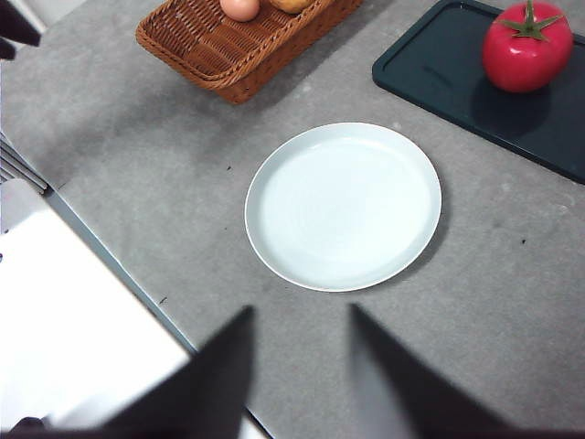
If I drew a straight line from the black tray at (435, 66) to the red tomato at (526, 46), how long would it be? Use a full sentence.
The distance of the black tray at (435, 66) from the red tomato at (526, 46) is about 10.5 cm.
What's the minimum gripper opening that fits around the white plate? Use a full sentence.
The physical width of the white plate comes out to 18.3 cm.
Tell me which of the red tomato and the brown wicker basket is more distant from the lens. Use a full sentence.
In this photo, of the red tomato and the brown wicker basket, the more distant one is the brown wicker basket.
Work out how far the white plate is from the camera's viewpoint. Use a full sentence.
The camera is separated from the white plate by 39.7 cm.
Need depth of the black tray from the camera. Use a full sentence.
Relative to the camera, the black tray sits at a depth of 45.9 cm.
